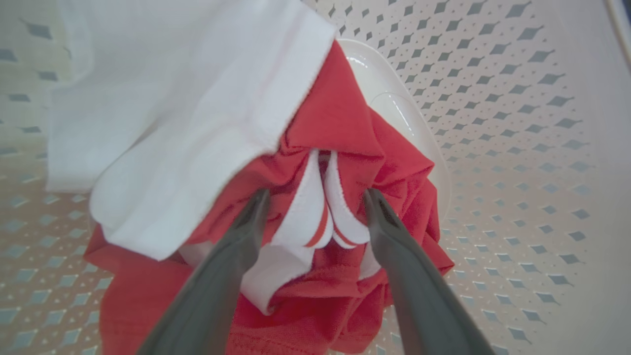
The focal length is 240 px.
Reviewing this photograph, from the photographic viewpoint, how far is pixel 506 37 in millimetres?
136

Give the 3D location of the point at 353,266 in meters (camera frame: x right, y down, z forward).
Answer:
(0.019, 0.040, 0.124)

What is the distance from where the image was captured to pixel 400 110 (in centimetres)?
21.1

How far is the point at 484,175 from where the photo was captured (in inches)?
6.65

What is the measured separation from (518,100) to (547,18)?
4.4 cm

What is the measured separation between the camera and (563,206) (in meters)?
0.127

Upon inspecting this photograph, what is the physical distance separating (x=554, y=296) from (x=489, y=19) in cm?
15.6

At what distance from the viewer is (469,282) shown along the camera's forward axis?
0.139 metres

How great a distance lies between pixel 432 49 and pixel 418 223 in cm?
13.3

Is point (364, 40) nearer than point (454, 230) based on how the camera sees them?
No

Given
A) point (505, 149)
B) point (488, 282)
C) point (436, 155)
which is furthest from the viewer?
point (436, 155)

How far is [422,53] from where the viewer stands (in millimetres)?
182

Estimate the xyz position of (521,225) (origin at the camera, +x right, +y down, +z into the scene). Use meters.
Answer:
(0.122, 0.022, 0.139)

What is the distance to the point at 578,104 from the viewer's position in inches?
4.69

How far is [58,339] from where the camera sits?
0.321ft

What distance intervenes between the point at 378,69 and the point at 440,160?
0.319ft

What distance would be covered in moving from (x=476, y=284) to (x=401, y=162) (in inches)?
3.32

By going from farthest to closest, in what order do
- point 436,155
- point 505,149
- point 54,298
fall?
point 436,155 → point 505,149 → point 54,298

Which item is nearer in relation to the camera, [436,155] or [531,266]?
[531,266]

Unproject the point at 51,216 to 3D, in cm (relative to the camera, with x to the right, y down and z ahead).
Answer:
(-14.4, 1.5, 12.1)

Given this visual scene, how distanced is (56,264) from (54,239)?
1.4 centimetres

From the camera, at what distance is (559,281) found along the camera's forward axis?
0.362 feet

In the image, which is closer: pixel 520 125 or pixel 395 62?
pixel 520 125
